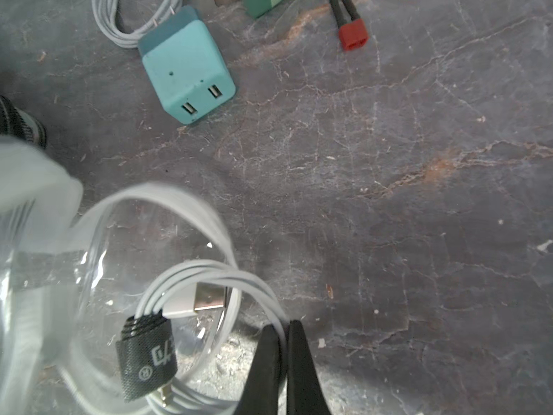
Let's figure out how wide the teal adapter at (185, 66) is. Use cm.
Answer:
I'd say 4.1 centimetres.
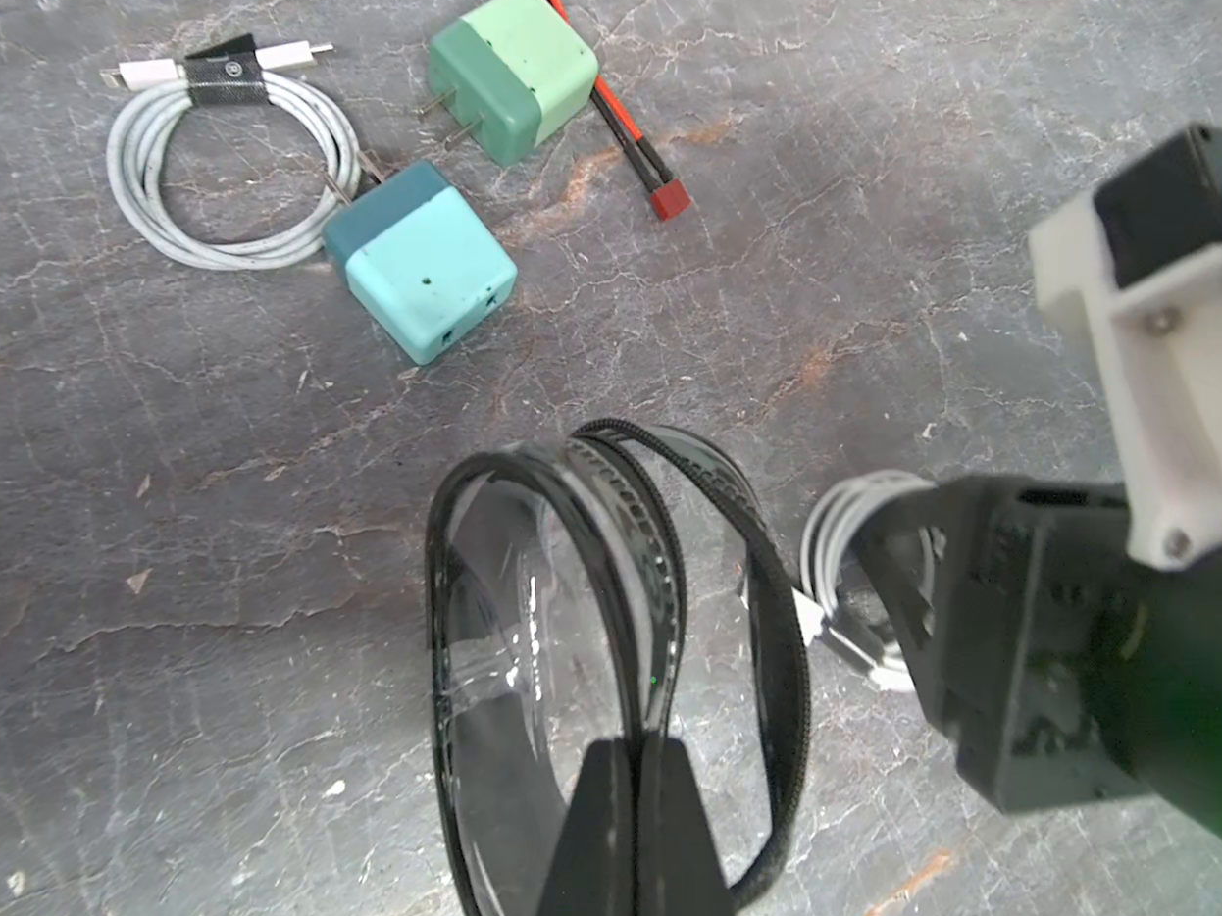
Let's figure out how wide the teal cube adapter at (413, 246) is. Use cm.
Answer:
I'd say 4.3 centimetres.
